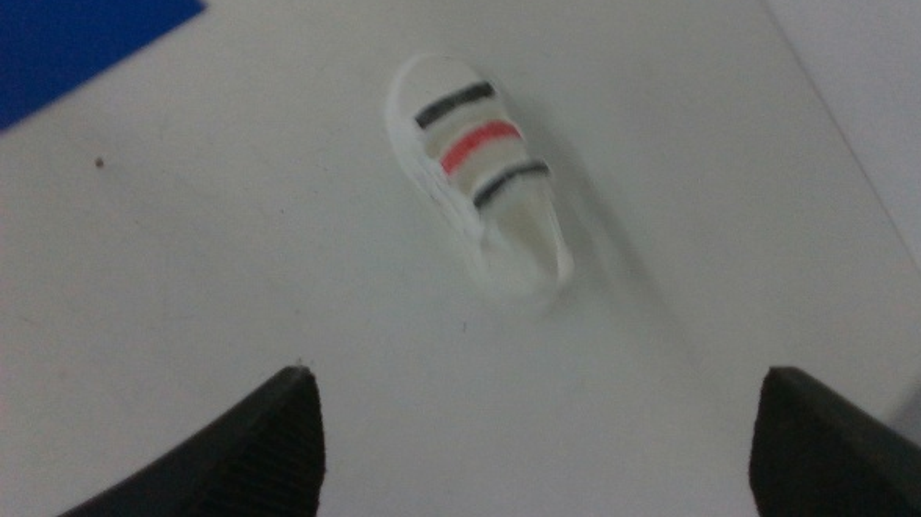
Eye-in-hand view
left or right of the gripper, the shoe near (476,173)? For the shoe near (476,173), it's left.
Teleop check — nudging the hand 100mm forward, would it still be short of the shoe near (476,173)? yes
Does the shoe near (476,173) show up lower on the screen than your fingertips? No.
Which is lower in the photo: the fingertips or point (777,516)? Point (777,516) is lower in the photo.
